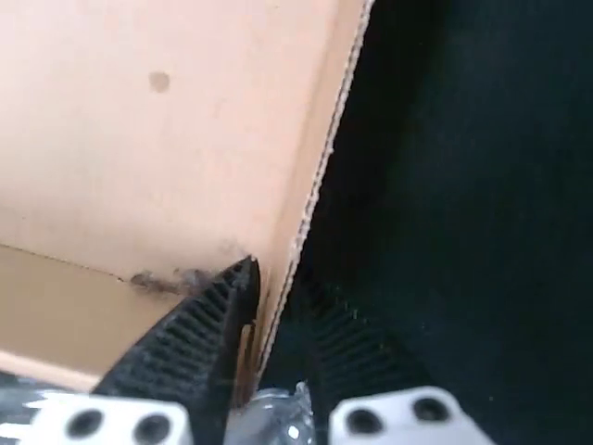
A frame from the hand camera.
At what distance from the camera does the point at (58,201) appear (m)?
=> Estimated at 0.145 m.
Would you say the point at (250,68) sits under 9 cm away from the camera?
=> No.
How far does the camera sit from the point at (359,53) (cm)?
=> Estimated at 13.4 cm.
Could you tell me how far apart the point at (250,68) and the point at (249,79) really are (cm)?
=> Roughly 0.3 cm.
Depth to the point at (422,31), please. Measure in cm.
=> Roughly 13.3 cm.
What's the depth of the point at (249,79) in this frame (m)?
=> 0.134 m or so.
